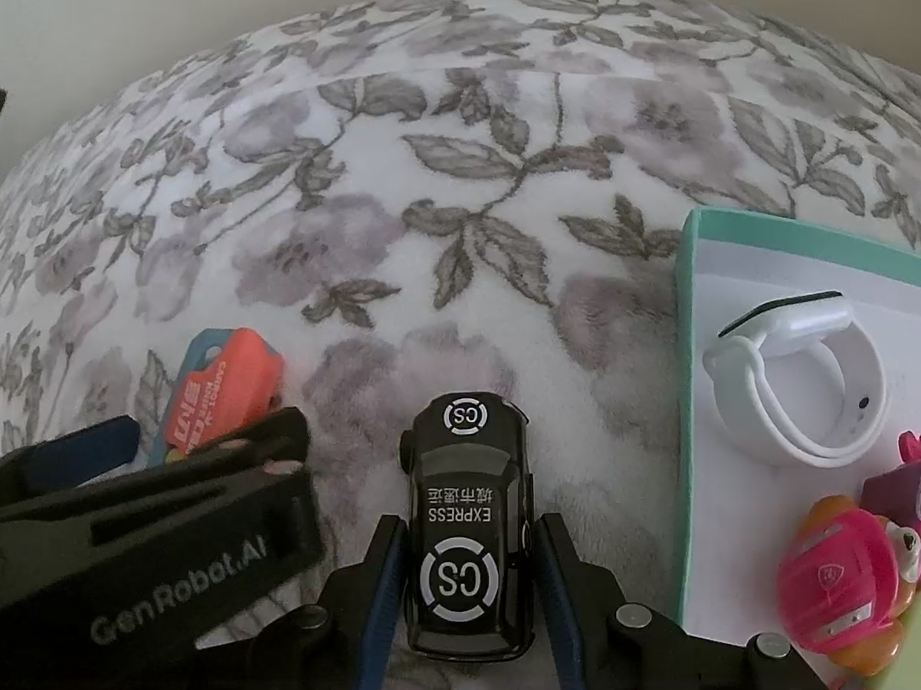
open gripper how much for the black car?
about 2.8 cm
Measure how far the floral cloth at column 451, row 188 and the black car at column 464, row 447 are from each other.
about 11.4 cm
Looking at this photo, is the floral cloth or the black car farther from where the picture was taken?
the floral cloth
